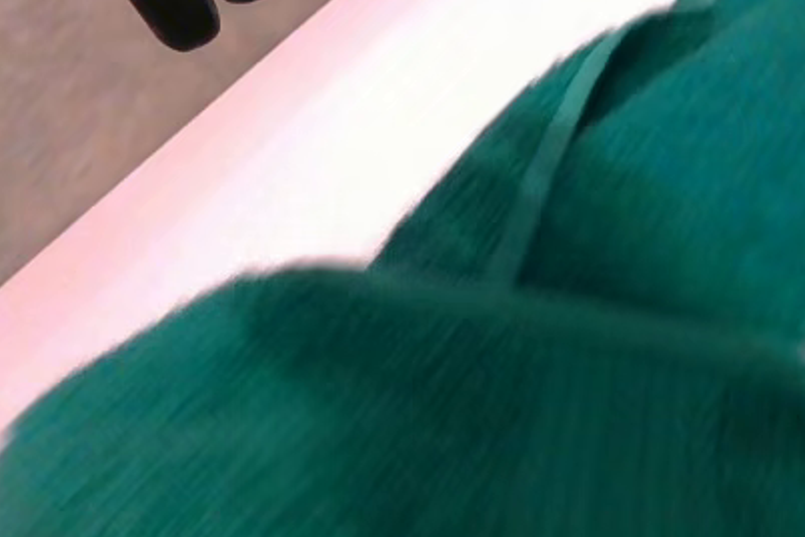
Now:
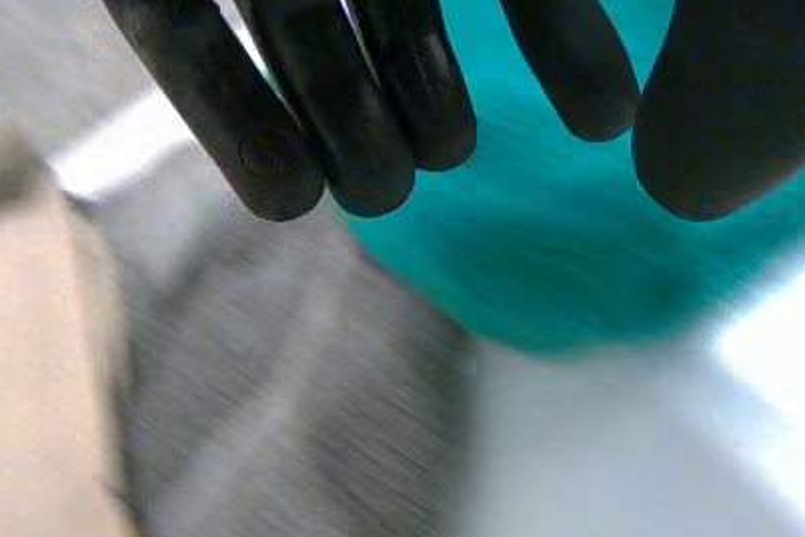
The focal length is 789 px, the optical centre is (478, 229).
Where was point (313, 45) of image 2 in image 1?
moved
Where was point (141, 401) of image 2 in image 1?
out of view
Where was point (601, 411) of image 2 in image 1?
out of view
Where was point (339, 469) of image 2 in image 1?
out of view
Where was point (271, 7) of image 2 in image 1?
moved
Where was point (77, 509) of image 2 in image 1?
out of view
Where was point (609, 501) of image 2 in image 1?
out of view
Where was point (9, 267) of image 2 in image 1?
out of view
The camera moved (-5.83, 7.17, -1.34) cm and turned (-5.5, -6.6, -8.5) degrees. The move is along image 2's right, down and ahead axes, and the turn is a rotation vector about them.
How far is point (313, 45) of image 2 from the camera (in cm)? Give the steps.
Match in image 1: it moved, so can't triangulate
Depth by eye ~ 12.4 cm
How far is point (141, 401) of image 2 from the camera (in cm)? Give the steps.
Match in image 1: out of view, so can't triangulate
Depth by eye ~ 21.5 cm
